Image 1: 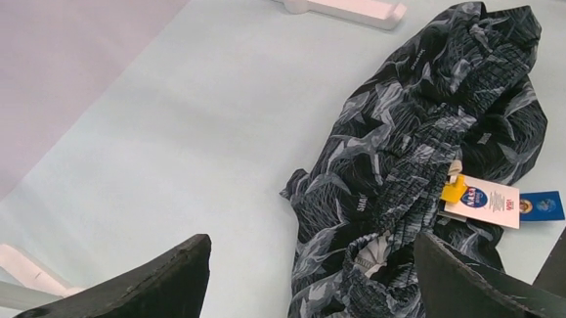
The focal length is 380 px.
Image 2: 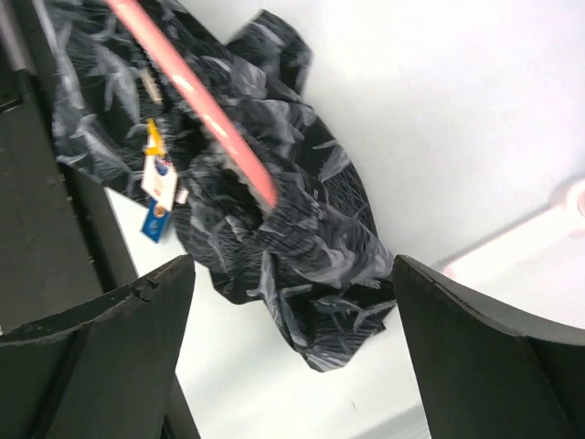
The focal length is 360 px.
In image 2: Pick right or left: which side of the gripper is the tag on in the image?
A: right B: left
B
